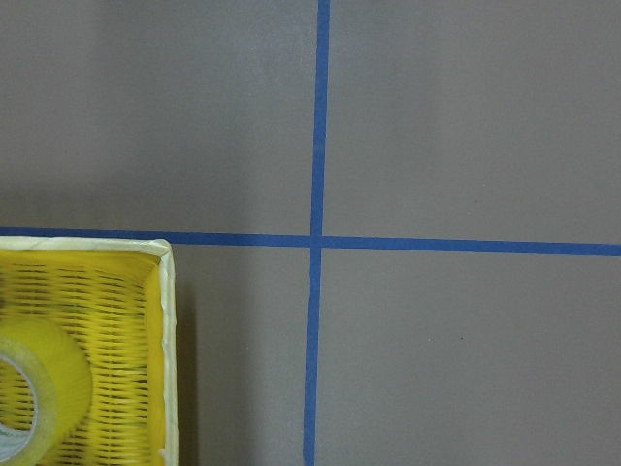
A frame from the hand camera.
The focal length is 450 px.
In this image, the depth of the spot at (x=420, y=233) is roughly 385 mm.
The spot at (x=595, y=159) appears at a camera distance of 387 mm.
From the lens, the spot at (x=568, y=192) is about 387 mm away.
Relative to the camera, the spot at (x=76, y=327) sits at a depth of 370 mm.
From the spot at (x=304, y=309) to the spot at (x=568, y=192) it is 250 mm.
